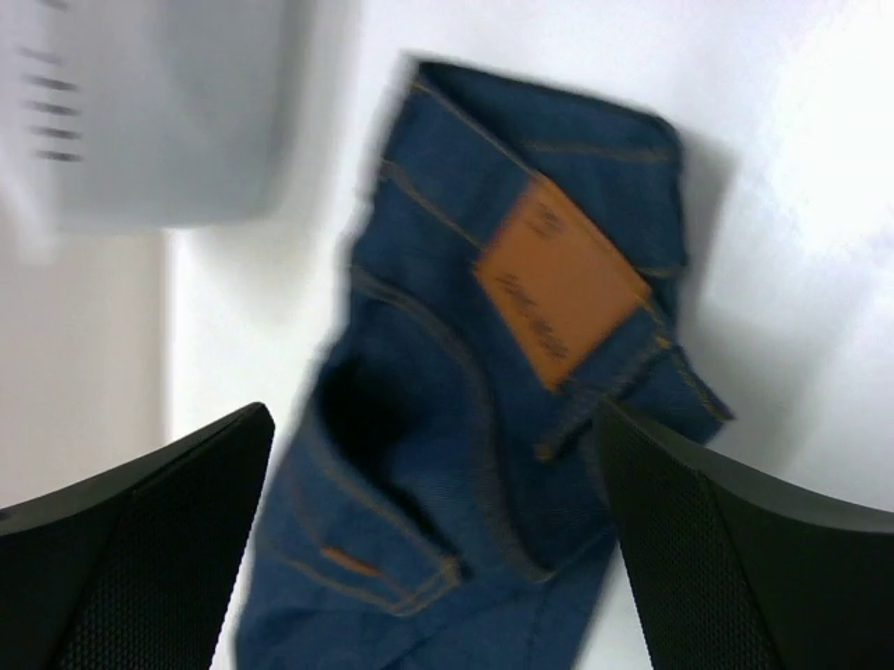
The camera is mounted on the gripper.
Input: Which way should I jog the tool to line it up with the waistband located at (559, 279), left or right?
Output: right
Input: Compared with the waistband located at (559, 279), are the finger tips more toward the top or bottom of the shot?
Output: bottom
